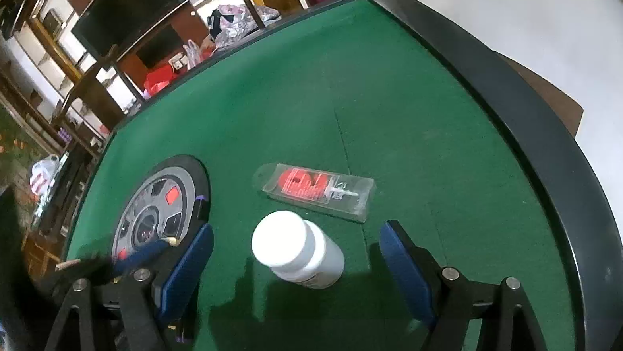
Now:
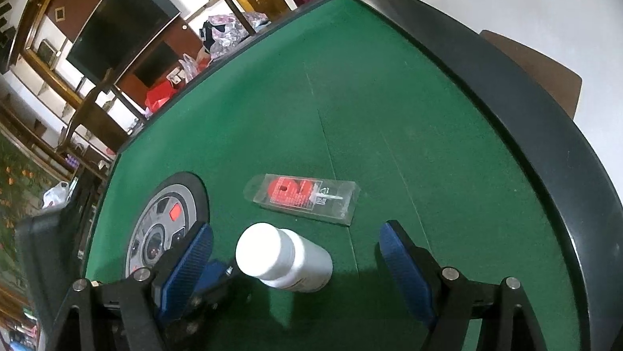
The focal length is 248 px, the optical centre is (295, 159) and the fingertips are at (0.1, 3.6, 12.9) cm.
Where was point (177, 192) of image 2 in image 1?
[175, 174]
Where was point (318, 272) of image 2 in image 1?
[332, 267]
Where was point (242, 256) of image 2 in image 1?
[260, 246]
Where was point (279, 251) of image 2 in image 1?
[303, 243]
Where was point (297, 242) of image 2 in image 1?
[318, 235]
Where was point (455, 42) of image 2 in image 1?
[470, 55]
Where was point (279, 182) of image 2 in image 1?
[292, 174]
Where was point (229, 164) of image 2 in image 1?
[235, 151]
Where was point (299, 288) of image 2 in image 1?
[312, 283]
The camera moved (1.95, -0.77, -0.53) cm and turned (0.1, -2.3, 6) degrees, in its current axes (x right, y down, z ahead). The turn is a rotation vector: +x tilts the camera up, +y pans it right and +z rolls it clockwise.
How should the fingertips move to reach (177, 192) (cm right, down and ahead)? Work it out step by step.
Match in image 1: (175, 174)
Lens distortion: too large to triangulate
Estimated depth ≈ 31.5 cm
Right of the camera ≈ -16.5 cm
Down from the camera ≈ 4.5 cm
Offset = (right, down, depth) - fingertips = (-16.5, 4.5, 31.5) - (0.1, 3.6, 12.9) = (-16.6, 0.9, 18.6) cm
Between the fingers? no
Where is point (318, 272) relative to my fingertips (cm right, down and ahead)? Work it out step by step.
Match in image 1: (332, 267)
Lens distortion: small
Corrected for the turn = (332, 267) rotated by (-0.1, 2.3, -6) degrees = (354, 263)
Parallax in x = 354 - 318 = 36 px
Pixels from centre = 354 - 295 = 59 px
Depth = (focal length × move right - pixels from centre × move ahead) / parallax = (248 × 1.95 - 59 × (-0.53)) / 36 = (483.6 - (-31.27)) / 36 = 514.87 / 36 = 14.3 cm
Right of the camera ≈ 1.5 cm
Down from the camera ≈ 7.0 cm
Offset = (right, down, depth) - fingertips = (1.5, 7.0, 14.3) - (0.1, 3.6, 12.9) = (1.4, 3.4, 1.4) cm
Between the fingers? no
